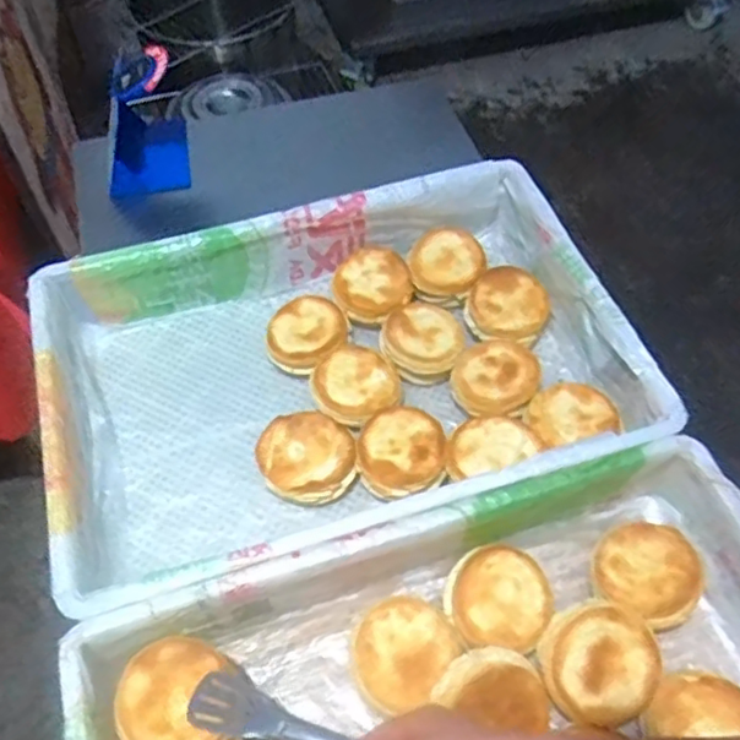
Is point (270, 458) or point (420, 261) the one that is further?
point (420, 261)

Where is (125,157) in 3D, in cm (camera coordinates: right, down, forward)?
(-35.4, -30.8, 107.7)

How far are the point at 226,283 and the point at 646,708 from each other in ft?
2.131

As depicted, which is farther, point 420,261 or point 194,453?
point 420,261

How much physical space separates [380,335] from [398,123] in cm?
41.3

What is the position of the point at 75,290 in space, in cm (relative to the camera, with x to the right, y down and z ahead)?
(-35.5, -9.5, 89.6)

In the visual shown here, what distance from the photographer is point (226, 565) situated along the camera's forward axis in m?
0.636

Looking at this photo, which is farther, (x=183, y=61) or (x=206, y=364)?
(x=183, y=61)

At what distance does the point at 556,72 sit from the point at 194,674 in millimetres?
2512

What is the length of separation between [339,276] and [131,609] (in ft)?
1.561

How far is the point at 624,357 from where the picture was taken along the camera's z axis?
77.3cm

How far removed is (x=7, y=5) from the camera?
50.07 inches

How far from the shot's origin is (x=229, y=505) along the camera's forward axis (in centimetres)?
79.9

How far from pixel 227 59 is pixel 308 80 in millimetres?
224

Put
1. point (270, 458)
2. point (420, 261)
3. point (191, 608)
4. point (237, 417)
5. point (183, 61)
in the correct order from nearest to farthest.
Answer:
point (191, 608)
point (270, 458)
point (237, 417)
point (420, 261)
point (183, 61)

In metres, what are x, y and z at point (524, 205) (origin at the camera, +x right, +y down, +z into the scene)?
(0.192, -0.204, 0.923)

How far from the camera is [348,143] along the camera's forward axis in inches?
45.12

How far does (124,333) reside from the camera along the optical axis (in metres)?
0.929

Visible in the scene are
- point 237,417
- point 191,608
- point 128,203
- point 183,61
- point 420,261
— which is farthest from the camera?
point 183,61

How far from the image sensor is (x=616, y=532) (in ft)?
2.398

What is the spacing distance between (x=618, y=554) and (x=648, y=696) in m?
0.129

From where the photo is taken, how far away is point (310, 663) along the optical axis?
70.1 centimetres

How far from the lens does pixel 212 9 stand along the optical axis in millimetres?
2082
